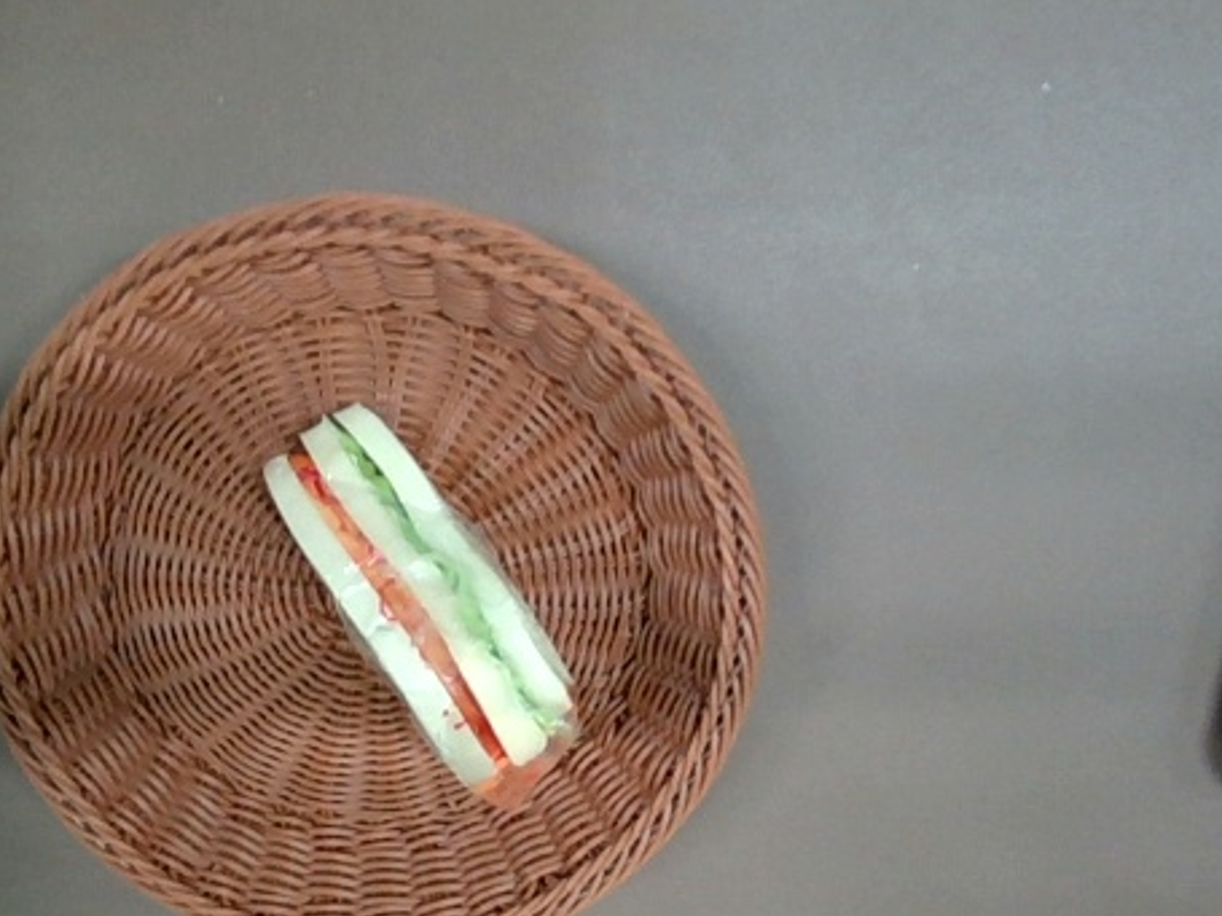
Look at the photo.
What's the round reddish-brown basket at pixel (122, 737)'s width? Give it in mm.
Approx. 287 millimeters
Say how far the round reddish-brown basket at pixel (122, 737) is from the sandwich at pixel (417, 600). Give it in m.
Approx. 0.160 meters
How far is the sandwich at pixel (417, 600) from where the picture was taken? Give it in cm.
Approx. 34.4 centimeters
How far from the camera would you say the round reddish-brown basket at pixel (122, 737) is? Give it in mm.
Approx. 425 millimeters
